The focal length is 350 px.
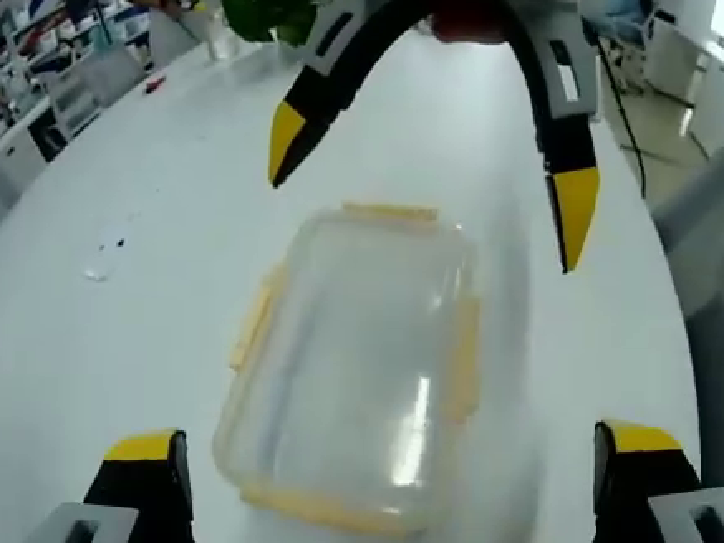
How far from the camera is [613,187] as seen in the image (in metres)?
0.317

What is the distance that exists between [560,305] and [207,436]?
28.1cm

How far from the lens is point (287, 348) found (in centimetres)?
24.8

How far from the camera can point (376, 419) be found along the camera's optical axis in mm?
210

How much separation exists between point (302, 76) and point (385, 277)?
165 millimetres

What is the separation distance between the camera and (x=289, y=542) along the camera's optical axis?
164 mm

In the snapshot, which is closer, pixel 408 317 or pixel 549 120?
pixel 549 120

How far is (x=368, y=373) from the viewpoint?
0.231 meters

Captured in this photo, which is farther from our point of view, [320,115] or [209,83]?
[209,83]

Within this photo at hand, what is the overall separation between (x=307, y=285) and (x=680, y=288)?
36.8 cm

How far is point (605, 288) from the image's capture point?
9.60 inches

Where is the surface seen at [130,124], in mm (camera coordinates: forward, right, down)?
(589, -508, -311)

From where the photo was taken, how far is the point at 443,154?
0.370 meters

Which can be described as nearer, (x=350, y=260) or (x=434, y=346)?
(x=434, y=346)

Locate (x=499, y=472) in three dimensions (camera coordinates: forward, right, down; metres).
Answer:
(0.177, 0.082, 0.124)

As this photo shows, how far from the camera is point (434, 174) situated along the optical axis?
34.9 cm

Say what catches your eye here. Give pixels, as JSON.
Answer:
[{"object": "white table", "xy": [68, 353]}, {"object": "clear plastic food container", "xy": [352, 366]}]

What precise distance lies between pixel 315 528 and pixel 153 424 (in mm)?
145
